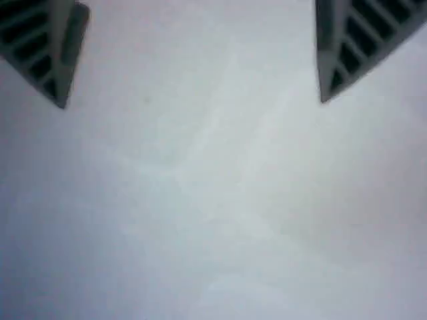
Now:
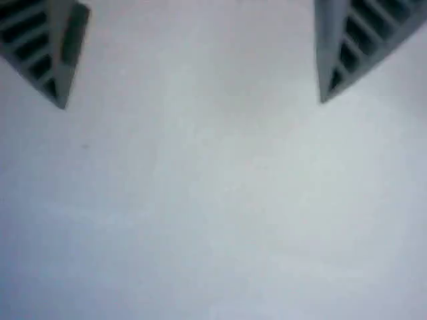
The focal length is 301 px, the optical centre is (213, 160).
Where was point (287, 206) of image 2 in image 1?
[261, 209]
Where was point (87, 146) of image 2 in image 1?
[93, 113]
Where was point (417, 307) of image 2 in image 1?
[336, 306]
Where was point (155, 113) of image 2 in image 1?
[162, 92]
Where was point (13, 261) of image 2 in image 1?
[17, 209]
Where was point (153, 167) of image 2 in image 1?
[153, 149]
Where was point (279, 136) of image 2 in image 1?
[272, 143]
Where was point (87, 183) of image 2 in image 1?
[90, 151]
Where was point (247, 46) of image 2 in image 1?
[267, 37]
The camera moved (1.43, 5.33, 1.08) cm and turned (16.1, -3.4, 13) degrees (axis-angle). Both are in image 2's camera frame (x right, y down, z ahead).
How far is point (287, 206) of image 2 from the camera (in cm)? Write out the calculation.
Same point in image 1: (261, 209)
Lens distortion: small
With the camera's turn undone = (261, 209) rotated by (-16.1, 3.4, -13) degrees = (306, 287)
Disparity in y = 287 - 206 = 81 px
Pixels from centre = 287 - 160 = 127 px
Depth = (focal length * move down - pixels from centre * move ahead) / disparity = (301 * 5.33 - 127 * 1.08) / 81 = (1604.33 - 137.16) / 81 = 1467.17 / 81 = 18.1 cm
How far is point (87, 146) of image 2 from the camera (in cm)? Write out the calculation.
Same point in image 1: (93, 113)
Lens distortion: small
With the camera's turn undone = (93, 113) rotated by (-16.1, 3.4, -13) degrees = (115, 223)
Disparity in y = 223 - 146 = 77 px
Pixels from centre = 223 - 160 = 63 px
Depth = (focal length * move down - pixels from centre * move ahead) / disparity = (301 * 5.33 - 63 * 1.08) / 77 = (1604.33 - 68.04) / 77 = 1536.29 / 77 = 20.0 cm
